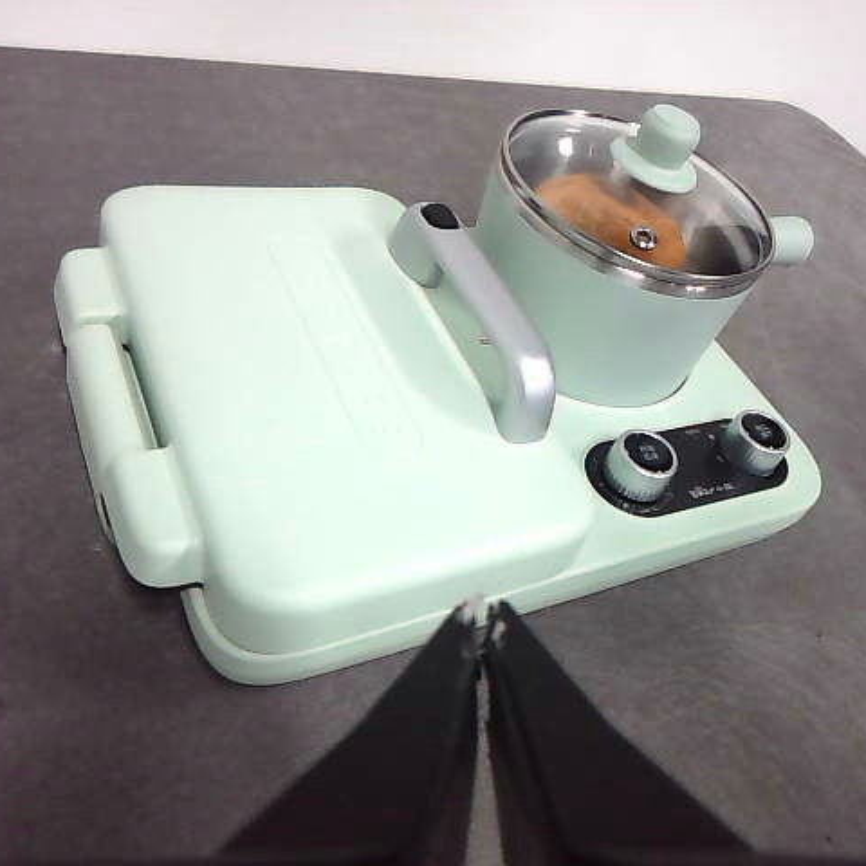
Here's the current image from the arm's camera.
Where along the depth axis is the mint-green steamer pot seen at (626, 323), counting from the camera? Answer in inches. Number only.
16.0

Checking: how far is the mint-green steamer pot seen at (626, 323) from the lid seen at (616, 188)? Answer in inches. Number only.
3.2

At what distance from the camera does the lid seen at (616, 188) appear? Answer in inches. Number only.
17.1

